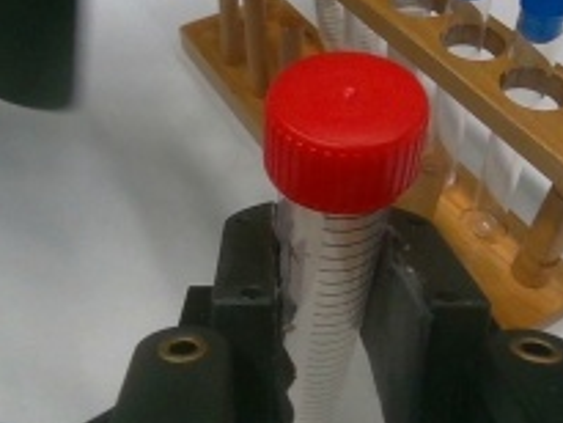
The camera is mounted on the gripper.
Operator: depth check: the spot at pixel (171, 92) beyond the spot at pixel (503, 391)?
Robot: yes
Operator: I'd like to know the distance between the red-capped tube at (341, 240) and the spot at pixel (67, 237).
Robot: 21.6 centimetres
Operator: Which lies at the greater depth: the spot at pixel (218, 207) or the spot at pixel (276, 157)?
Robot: The spot at pixel (218, 207) is the more distant one.
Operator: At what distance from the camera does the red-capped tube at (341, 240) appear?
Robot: Maybe 7.5 centimetres.
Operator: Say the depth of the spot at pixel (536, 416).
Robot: The depth is 5.9 centimetres.
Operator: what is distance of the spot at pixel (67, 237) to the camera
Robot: Roughly 26.4 centimetres.
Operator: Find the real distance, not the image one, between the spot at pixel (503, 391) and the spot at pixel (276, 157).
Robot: The distance is about 3.5 centimetres.
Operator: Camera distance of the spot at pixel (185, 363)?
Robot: Maybe 6.6 centimetres.
